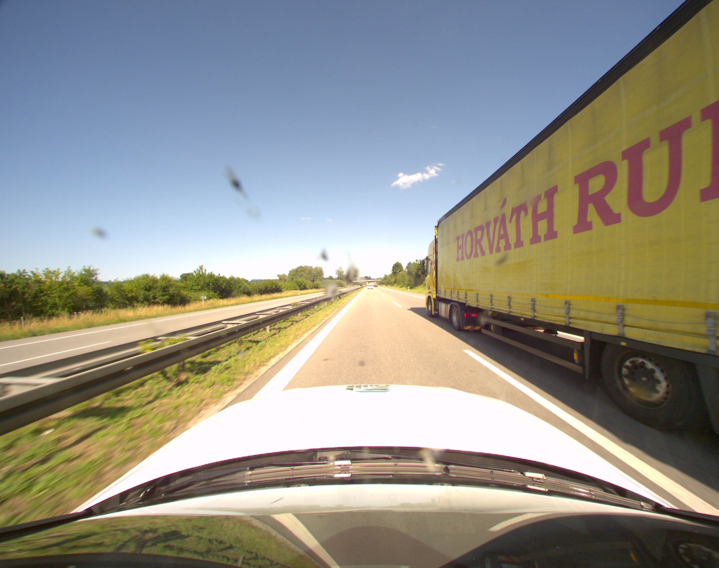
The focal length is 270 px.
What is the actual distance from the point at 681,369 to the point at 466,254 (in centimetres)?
538

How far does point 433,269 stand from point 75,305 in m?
29.9

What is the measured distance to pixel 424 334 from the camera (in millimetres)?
7909

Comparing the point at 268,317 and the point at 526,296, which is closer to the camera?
the point at 526,296

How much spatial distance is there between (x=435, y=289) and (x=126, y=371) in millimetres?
10029

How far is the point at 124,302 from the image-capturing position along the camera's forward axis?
1121 inches

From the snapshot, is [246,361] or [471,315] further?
[471,315]

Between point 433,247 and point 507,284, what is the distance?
6706mm

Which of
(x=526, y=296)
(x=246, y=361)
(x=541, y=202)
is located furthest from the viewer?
(x=246, y=361)

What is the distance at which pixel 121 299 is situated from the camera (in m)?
28.6

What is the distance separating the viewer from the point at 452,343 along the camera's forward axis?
22.3 feet

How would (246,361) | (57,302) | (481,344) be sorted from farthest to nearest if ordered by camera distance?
(57,302)
(481,344)
(246,361)

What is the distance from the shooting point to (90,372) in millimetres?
2721

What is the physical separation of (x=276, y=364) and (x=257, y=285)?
196 feet

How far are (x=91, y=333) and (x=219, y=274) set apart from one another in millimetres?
33945

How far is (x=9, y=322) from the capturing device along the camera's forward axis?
60.6ft

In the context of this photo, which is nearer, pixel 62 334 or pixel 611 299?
pixel 611 299

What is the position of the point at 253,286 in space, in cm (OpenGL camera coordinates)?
(-2491, -91, -6039)

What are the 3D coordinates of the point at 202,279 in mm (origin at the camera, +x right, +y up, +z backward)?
(-24420, 460, -40548)

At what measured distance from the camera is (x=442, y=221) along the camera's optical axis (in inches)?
415

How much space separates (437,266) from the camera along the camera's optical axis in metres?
11.2

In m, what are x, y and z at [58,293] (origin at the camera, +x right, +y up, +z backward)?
(-24.62, -0.84, -21.61)

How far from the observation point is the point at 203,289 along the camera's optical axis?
135 feet
